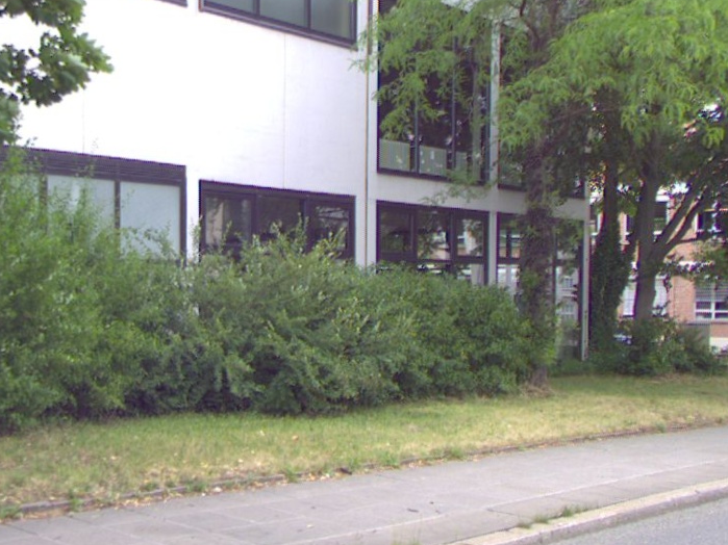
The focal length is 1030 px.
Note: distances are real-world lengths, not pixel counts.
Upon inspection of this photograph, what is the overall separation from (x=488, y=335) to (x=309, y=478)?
8.36 m

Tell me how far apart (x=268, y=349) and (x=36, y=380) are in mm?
4322

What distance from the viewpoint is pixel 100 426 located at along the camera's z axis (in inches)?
407

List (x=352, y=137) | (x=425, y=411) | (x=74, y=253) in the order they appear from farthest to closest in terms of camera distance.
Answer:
1. (x=352, y=137)
2. (x=425, y=411)
3. (x=74, y=253)

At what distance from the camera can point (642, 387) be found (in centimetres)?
2011

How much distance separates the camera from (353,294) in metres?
14.2

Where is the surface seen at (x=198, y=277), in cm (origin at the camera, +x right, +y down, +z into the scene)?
(-220, 5, 1385)

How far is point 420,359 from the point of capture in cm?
1531

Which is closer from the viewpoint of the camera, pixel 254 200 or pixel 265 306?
pixel 265 306

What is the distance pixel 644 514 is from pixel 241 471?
3265 mm

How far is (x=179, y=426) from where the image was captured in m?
10.4

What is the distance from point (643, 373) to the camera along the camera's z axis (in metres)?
24.2

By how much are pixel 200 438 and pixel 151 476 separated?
5.23ft

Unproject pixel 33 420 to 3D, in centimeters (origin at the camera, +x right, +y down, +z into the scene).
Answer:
(-335, 147, 1020)

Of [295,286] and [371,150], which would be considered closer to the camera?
[295,286]

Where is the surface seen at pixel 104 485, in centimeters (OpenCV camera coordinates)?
(-191, 153, 747)

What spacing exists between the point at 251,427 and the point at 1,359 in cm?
267

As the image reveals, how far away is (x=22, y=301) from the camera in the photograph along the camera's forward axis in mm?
9596

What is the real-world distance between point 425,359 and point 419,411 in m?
2.09

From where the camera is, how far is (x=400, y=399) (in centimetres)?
1519

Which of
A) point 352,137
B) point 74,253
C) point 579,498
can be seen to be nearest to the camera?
point 579,498

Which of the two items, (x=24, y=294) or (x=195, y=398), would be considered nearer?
(x=24, y=294)

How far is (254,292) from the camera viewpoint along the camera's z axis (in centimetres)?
1390
